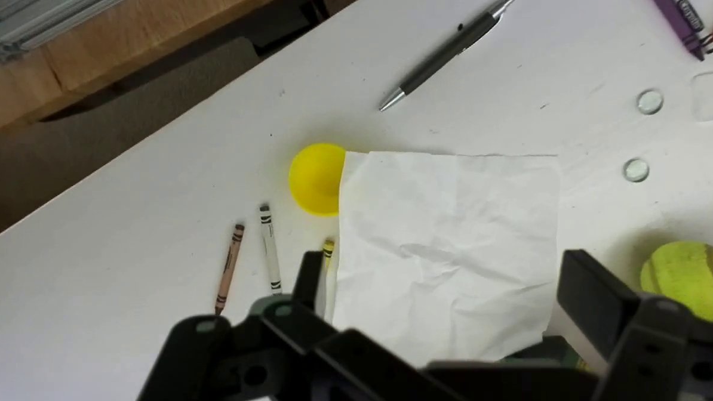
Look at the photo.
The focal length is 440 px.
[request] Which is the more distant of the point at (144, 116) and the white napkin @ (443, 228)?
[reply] point at (144, 116)
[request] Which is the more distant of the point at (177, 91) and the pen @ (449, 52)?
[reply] point at (177, 91)
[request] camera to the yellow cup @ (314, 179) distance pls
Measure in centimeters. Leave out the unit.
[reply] 38
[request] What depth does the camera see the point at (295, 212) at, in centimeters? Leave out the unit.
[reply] 40
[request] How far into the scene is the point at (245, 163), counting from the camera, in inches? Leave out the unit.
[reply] 16
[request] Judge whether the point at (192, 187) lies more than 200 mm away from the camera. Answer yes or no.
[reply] Yes.
